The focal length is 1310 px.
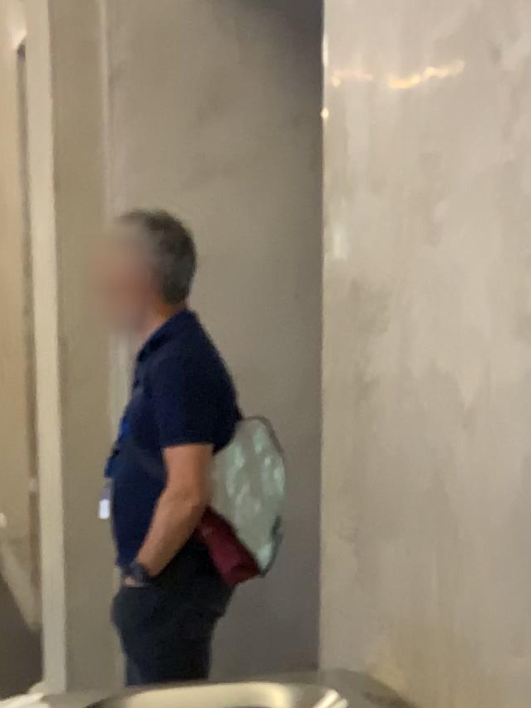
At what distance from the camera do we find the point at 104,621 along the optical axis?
4074 millimetres

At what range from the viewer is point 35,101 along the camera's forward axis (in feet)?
13.4

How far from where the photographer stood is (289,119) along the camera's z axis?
3.99 metres

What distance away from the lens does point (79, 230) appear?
4017mm

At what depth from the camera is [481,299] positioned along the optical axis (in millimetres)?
1614

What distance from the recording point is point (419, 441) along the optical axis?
180 centimetres

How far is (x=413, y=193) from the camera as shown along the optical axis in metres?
1.83

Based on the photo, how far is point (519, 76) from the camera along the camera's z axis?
5.01 ft

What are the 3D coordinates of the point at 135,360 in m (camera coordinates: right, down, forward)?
(-0.30, 0.02, 3.03)

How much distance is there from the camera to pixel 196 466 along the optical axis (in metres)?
2.95

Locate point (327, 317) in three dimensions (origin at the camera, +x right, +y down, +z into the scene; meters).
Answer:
(0.10, -0.06, 2.13)

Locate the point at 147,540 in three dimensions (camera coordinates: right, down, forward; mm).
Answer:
(-270, 425, 2975)
